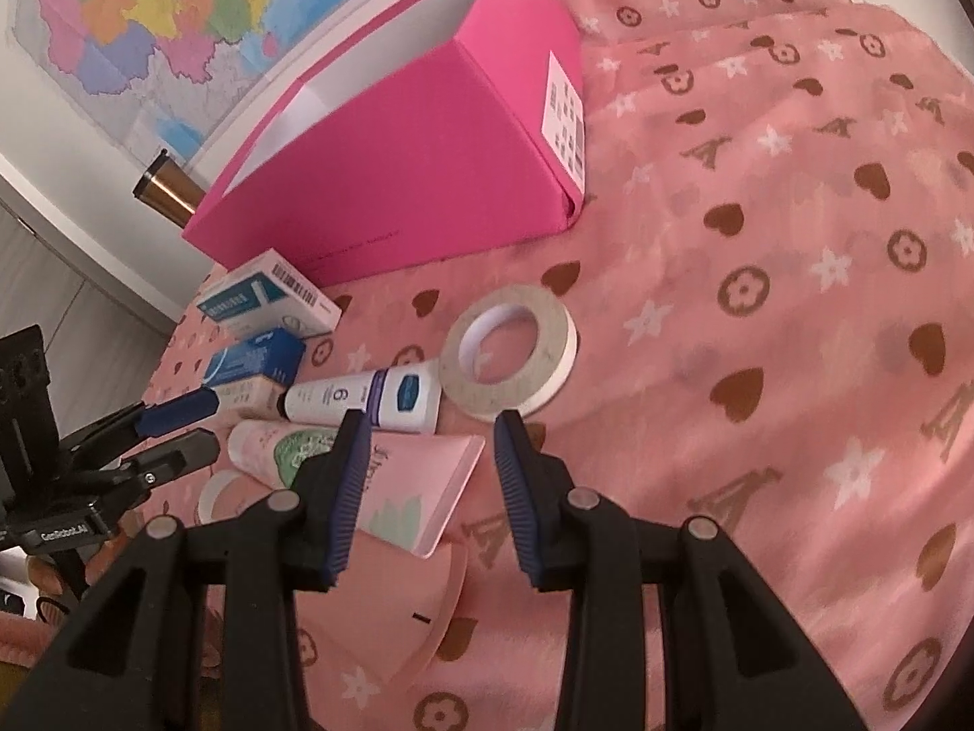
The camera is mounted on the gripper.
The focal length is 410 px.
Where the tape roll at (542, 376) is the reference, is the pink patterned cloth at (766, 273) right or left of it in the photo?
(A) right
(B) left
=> A
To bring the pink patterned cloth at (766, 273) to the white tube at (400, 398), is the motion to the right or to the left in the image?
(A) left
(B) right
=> A
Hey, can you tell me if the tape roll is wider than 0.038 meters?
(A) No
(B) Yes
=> B
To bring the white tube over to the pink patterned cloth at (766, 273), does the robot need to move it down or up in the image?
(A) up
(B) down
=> A
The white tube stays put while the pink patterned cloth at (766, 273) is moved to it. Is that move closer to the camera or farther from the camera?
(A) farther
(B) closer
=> A
